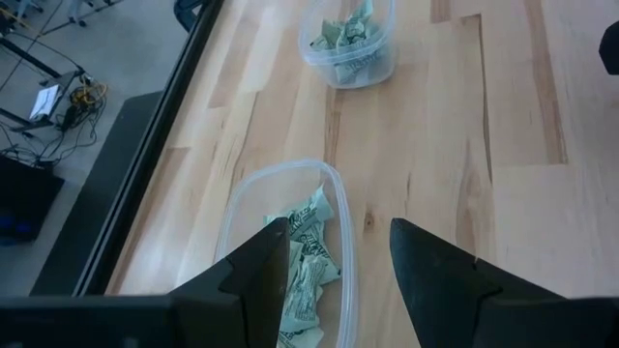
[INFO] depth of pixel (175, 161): 37.0 cm
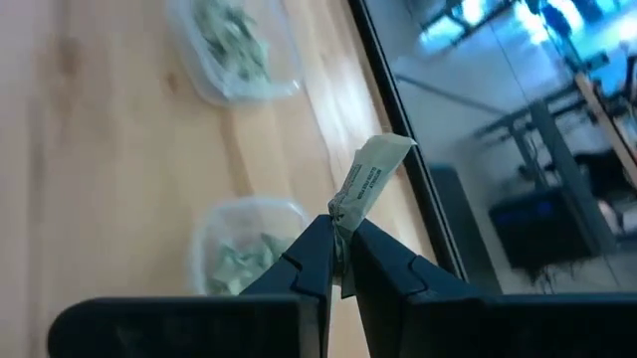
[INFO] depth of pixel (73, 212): 18.5 cm
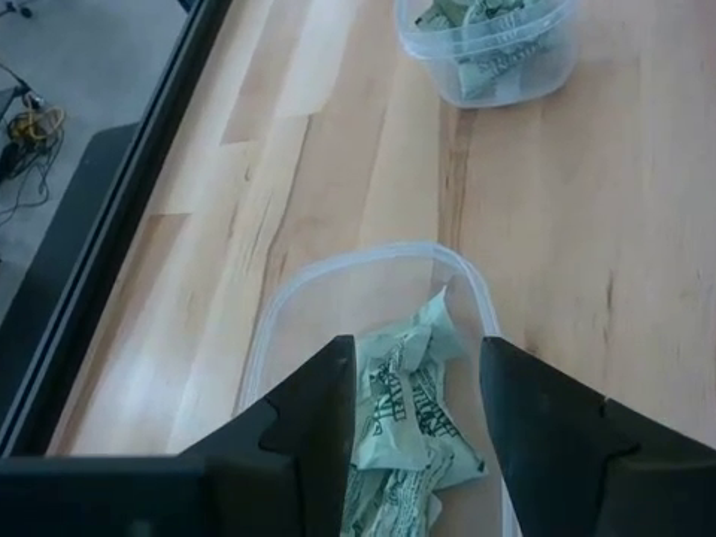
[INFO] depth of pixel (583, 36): 24.0 cm
